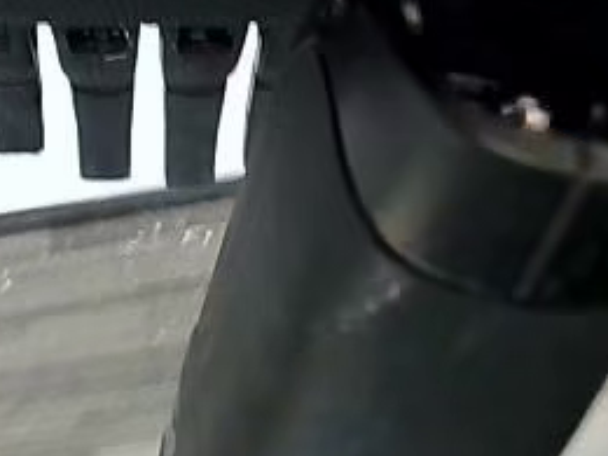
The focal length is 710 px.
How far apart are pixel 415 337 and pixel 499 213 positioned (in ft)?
0.036

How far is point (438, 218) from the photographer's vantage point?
0.046 m

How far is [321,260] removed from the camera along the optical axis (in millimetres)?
51

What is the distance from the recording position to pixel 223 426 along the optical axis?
0.213 ft

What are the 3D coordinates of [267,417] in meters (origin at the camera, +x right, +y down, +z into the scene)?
(-0.003, 0.015, 0.060)

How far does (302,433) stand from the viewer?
59 mm

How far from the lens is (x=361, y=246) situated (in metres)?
0.048

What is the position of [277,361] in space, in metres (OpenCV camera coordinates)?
(-0.002, 0.010, 0.057)

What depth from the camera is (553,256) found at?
47 millimetres

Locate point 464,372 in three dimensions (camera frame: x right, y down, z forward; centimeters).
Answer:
(1.0, 1.0, 5.2)

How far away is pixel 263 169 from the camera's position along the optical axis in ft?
0.181

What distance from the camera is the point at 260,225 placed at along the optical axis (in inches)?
2.19

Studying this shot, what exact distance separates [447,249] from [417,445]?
0.019 metres

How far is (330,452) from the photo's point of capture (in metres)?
0.059
